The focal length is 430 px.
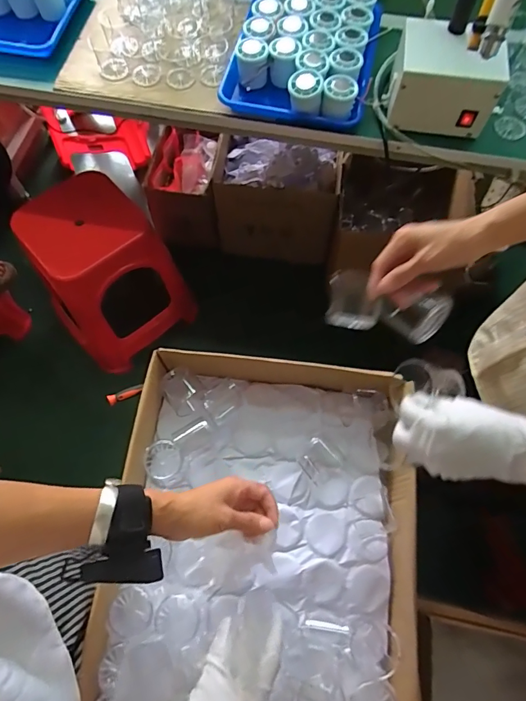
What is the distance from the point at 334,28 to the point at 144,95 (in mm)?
355

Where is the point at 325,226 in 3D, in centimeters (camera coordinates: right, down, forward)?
(19.7, -39.6, 135.5)

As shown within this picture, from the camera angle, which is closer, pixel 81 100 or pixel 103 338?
pixel 81 100

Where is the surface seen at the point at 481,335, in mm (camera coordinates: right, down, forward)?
(306, -21, 598)

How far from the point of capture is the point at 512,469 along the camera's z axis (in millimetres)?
372

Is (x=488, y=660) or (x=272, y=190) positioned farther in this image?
(x=272, y=190)

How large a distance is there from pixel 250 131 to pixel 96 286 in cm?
52.9

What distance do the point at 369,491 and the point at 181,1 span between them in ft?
3.009

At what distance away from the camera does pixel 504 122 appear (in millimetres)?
737

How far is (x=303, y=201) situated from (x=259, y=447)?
886 mm

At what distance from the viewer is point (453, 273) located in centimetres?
136.3

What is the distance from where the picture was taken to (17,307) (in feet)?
4.400

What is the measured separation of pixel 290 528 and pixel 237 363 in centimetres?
24.6

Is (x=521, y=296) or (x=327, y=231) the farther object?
(x=327, y=231)

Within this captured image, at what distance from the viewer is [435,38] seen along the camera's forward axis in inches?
26.49

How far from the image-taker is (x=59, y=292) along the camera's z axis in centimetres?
103.6

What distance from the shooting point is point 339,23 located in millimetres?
749

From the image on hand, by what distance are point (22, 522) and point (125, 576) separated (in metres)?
0.110

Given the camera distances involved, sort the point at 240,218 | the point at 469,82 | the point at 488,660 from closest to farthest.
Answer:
1. the point at 469,82
2. the point at 488,660
3. the point at 240,218

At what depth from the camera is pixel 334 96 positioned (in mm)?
694

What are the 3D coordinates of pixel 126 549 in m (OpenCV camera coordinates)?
(-0.125, 0.182, 0.390)

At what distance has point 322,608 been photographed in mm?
563

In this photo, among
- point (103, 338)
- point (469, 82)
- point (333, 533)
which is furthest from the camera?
point (103, 338)
